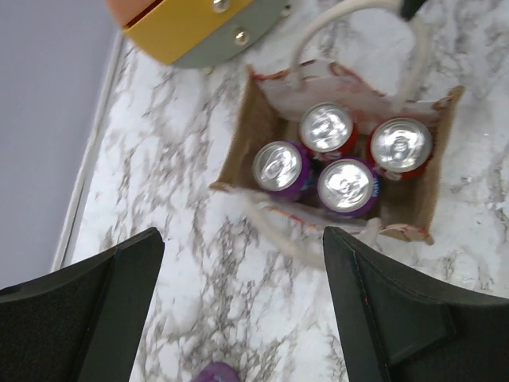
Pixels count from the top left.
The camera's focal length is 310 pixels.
[request] How wide does the Coke can at (328, 129) measure?
A) 11 centimetres B) 3 centimetres C) 5 centimetres
[reply] C) 5 centimetres
[request] Does the purple can at (281, 165) have a width larger than 4 centimetres?
A) No B) Yes
[reply] B) Yes
[request] Is the handle at (409, 85) farther from the camera than the Coke can at (328, 129), or is it the other way around?
A) the handle B) the Coke can
[reply] B) the Coke can
[request] Say the depth of the purple can at (281, 165).
A) 114 centimetres B) 76 centimetres C) 34 centimetres D) 51 centimetres
[reply] C) 34 centimetres
